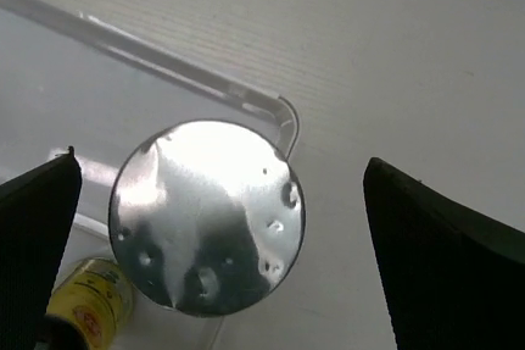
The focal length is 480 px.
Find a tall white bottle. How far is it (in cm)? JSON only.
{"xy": [207, 216], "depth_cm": 13.8}
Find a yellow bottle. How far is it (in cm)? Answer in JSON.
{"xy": [88, 298], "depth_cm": 20.6}
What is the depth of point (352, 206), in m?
0.297
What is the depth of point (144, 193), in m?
0.139
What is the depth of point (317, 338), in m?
0.288
